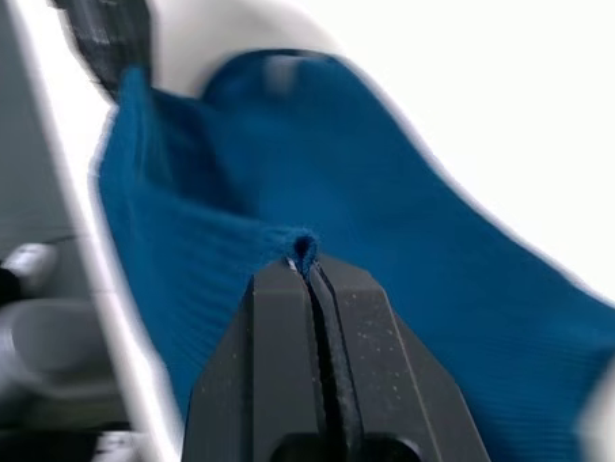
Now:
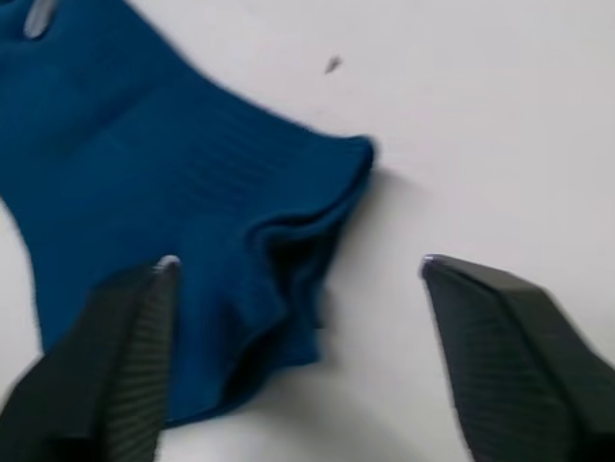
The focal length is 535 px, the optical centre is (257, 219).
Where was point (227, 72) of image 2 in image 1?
[483, 186]
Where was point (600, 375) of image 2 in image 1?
on the gripper
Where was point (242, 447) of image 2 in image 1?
out of view
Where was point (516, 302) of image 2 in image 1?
on the gripper
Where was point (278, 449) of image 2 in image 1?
out of view
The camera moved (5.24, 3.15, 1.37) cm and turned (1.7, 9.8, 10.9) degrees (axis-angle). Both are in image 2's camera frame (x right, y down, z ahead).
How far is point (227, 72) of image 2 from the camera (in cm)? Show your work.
In image 1: (483, 186)
Lens distortion: small
Corrected for the turn = (483, 186) rotated by (-1.7, -9.8, -10.9) degrees = (374, 172)
Shift in x = 374 − 227 = 147 px
Pixels from centre = 374 − 257 = 117 px
Depth = (focal length × move right − pixels from centre × move ahead) / shift = (535 × 5.24 − 117 × 1.37) / 147 = (2803.4 − 160.29) / 147 = 2643.11 / 147 = 18.0 cm
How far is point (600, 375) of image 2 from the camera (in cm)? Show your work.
In image 1: it moves with the camera, so can't triangulate
Estimated depth ≈ 6.3 cm
